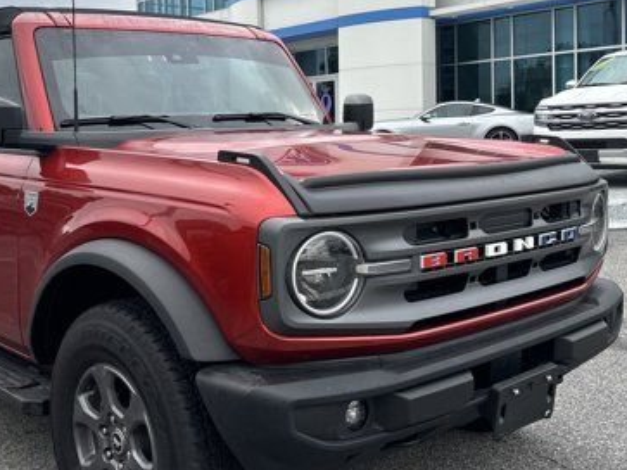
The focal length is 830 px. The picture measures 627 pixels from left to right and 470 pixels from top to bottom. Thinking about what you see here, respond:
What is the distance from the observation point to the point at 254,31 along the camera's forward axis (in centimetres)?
420

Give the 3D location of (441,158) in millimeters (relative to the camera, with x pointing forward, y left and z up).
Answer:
(2851, -434, 264)

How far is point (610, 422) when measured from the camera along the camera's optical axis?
3.98 meters

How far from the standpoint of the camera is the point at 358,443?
88.4 inches

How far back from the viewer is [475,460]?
11.6ft

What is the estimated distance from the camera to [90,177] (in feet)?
9.07

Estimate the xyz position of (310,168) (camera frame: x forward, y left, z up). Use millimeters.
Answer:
(2460, 11, 199)

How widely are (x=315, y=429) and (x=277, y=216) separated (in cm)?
56

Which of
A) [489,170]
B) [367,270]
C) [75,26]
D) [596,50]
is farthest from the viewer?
[596,50]

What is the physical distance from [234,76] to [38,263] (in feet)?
4.49

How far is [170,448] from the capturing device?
92.7 inches

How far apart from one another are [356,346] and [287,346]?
0.20 meters

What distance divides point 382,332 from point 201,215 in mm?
602

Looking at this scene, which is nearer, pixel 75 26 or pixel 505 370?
pixel 505 370

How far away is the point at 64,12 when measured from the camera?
351 centimetres

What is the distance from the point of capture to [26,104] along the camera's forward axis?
3.20 meters

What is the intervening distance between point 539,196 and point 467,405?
0.78 meters

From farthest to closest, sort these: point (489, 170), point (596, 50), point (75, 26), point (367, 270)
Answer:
point (596, 50)
point (75, 26)
point (489, 170)
point (367, 270)

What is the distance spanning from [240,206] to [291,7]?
27664 mm

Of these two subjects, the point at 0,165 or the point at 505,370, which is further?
the point at 0,165

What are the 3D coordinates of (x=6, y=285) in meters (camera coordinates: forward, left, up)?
(3.15, 1.19, -0.20)

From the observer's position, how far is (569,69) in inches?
900

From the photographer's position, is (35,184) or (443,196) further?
(35,184)
